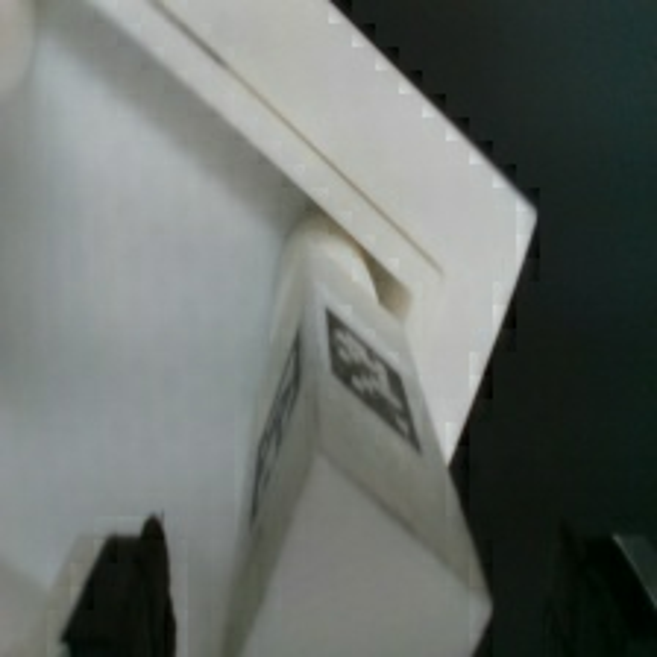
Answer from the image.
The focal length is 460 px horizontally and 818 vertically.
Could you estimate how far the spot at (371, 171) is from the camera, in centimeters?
13.1

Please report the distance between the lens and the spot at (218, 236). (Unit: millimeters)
157

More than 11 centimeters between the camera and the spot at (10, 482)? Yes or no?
yes

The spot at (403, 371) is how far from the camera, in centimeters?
10.8

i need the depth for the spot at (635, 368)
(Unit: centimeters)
18.0

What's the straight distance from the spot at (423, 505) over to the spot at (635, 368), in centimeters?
14.8

